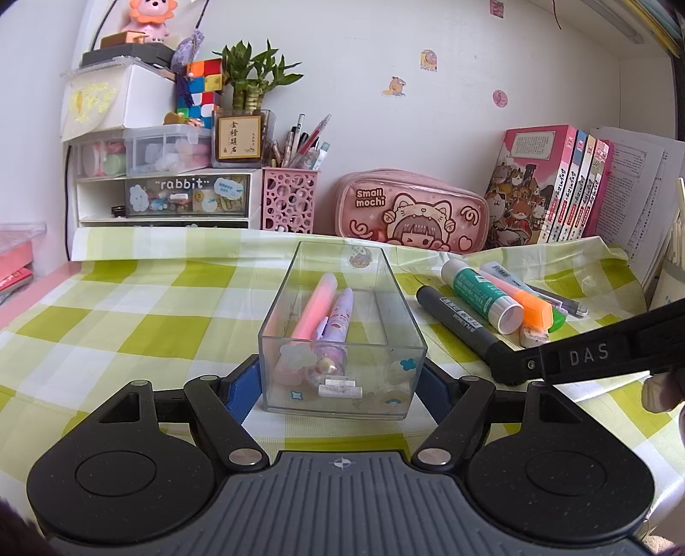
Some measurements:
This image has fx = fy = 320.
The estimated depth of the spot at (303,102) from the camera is 16 inches.
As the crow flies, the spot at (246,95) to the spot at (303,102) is 4 inches.
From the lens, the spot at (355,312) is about 10 inches away.
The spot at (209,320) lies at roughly 9 inches from the camera.
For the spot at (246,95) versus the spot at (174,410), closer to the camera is the spot at (174,410).
